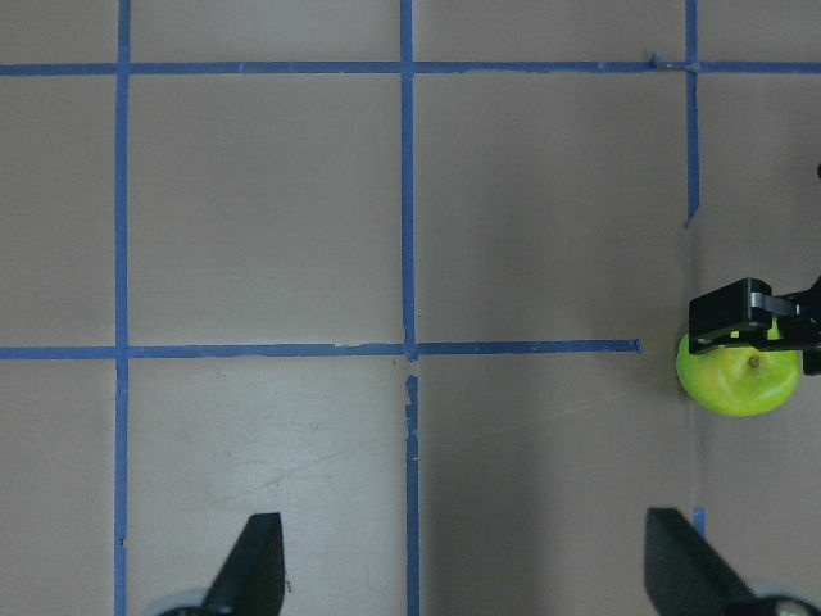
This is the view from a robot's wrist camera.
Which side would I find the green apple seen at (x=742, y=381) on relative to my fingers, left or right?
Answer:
right
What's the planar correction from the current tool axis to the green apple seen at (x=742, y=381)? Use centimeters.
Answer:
22.6 right, then 2.6 down
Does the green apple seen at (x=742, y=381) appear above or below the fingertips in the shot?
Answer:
above
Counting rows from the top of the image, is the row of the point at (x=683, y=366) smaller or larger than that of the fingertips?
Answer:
smaller
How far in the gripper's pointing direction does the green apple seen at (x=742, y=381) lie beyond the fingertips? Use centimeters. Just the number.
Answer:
27.6
